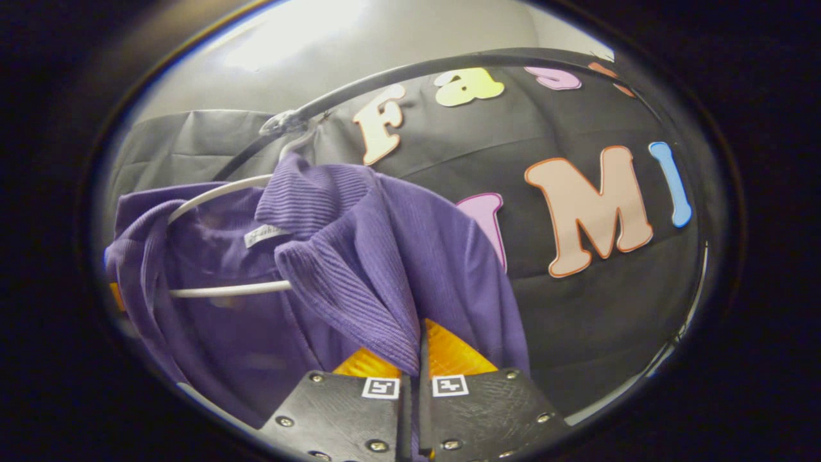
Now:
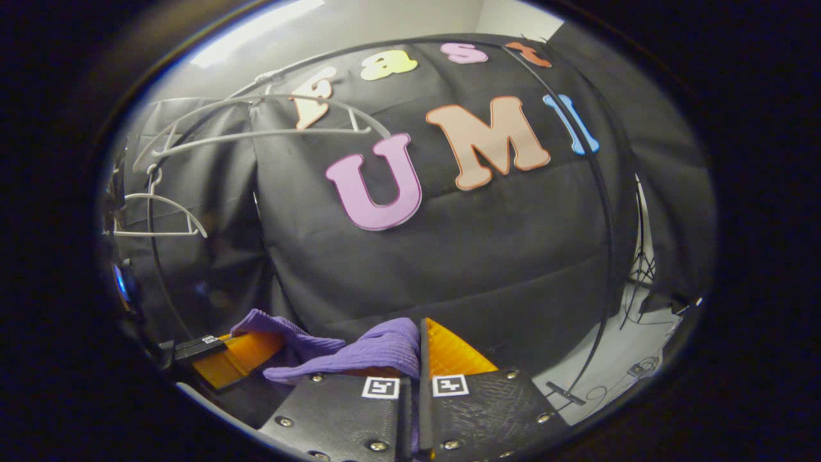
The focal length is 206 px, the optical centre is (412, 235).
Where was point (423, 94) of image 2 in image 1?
[518, 136]
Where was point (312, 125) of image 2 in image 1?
[381, 161]
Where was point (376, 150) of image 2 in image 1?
[458, 209]
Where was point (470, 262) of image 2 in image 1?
[538, 351]
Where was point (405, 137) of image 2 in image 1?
[496, 199]
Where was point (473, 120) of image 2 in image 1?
[581, 182]
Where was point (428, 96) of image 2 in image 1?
[525, 139]
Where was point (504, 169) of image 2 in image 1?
[605, 252]
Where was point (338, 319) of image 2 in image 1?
hidden
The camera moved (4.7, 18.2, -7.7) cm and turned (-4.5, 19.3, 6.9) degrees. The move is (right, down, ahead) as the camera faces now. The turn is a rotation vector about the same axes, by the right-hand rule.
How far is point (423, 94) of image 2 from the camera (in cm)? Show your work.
Match in image 1: (518, 136)
Lens distortion: too large to triangulate
Estimated depth ≈ 53.3 cm
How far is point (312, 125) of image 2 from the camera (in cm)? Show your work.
Match in image 1: (381, 161)
Lens distortion: too large to triangulate
Estimated depth ≈ 61.2 cm
